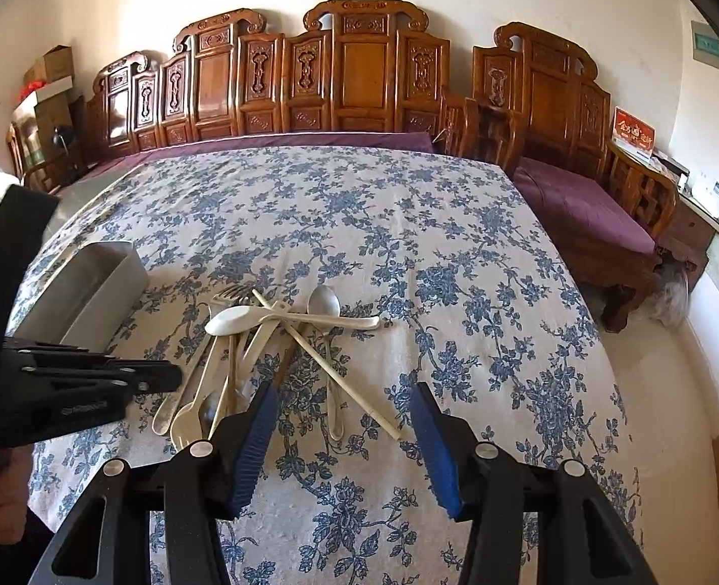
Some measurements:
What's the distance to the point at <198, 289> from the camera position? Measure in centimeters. Approximately 32 centimeters.
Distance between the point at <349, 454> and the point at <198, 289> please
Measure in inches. Approximately 9 inches.
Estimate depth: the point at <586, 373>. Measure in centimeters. Approximately 24 centimeters.
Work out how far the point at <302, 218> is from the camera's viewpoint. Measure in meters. Approximately 0.42 meters.
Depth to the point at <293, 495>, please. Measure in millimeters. Approximately 172 millimeters.
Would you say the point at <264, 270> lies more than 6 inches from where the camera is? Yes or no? Yes.
